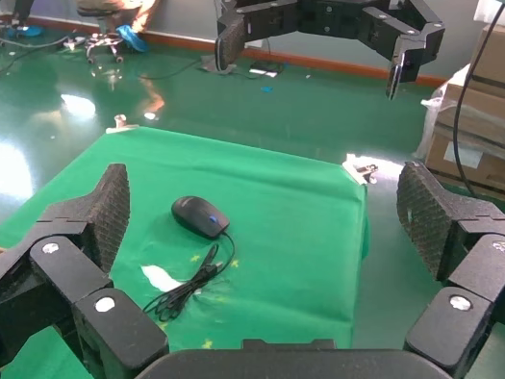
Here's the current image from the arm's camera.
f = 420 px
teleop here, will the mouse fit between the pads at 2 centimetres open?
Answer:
Nope
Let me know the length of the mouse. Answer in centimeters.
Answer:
Estimated 9.7 centimetres.
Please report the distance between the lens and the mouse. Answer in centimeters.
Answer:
The depth is 70.6 centimetres.
